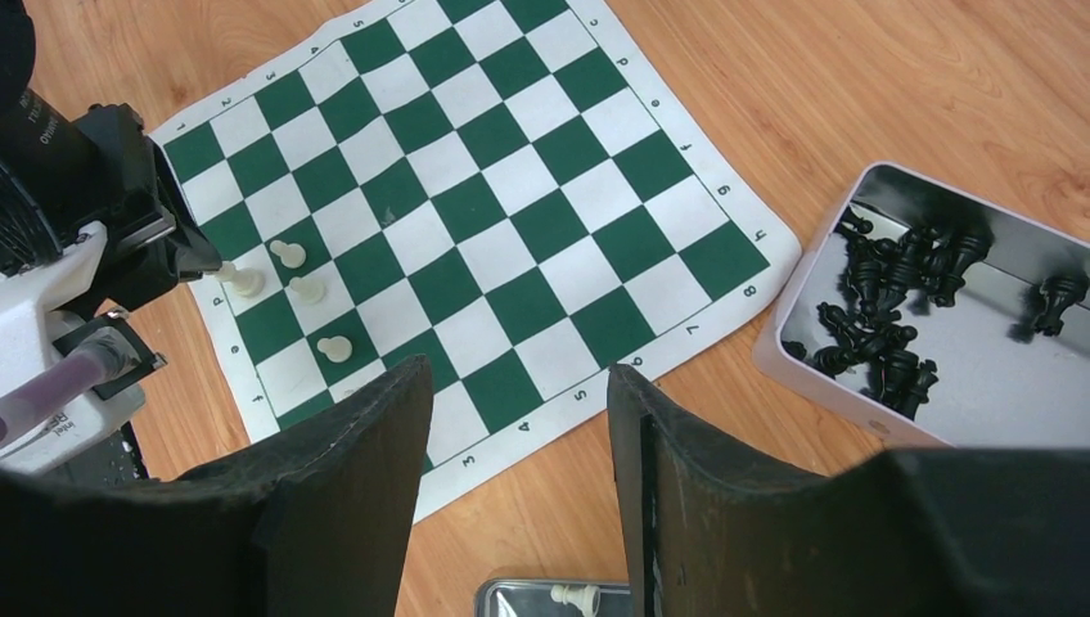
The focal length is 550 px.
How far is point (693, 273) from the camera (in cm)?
32.2
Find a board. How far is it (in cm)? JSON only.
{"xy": [467, 147], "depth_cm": 36.1}
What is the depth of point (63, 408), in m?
0.163
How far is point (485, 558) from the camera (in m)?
0.301
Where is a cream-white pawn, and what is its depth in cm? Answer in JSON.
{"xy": [289, 251], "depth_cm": 35.1}
